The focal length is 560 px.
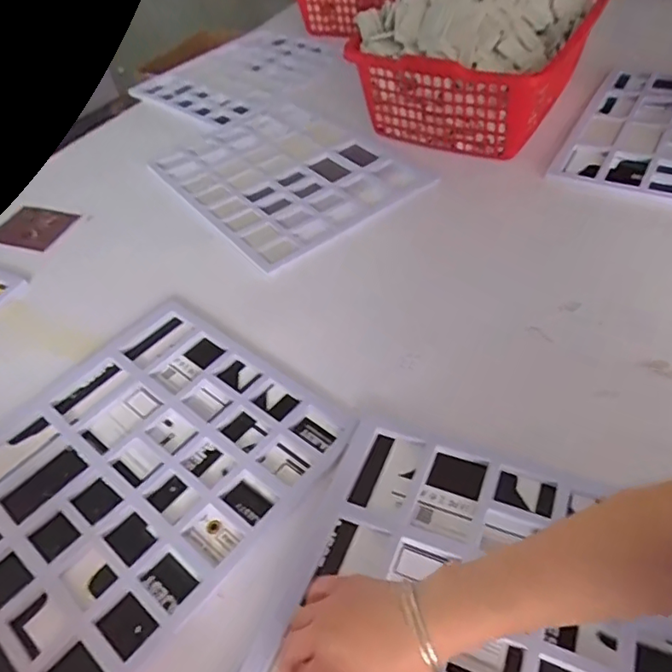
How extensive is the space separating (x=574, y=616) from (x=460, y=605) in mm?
73

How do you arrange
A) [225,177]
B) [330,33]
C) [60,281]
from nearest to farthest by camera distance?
[60,281], [225,177], [330,33]

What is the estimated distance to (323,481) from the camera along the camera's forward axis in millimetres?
566

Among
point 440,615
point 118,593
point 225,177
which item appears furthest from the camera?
point 225,177

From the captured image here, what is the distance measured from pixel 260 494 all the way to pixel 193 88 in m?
0.97

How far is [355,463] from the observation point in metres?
0.57

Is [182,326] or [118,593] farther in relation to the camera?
[182,326]

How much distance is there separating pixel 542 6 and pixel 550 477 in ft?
2.67

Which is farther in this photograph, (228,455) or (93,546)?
(228,455)

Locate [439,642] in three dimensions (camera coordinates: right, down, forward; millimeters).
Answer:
(69, 204, 371)

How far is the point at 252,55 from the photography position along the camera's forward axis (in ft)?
4.15

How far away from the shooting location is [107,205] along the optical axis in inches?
36.93

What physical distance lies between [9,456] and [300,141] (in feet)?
2.32

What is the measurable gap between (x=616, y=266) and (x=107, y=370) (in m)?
0.81

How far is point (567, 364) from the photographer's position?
25.60 inches

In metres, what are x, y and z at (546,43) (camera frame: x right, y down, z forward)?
(0.326, -0.454, 0.861)

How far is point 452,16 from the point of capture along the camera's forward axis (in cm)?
86.4

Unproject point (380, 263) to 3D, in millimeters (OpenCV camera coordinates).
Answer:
(56, -91, 701)

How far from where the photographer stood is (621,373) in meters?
0.63

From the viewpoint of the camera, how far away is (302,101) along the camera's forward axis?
1116mm

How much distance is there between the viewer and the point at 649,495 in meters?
0.35

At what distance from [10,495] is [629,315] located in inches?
29.12

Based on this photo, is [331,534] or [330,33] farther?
[330,33]
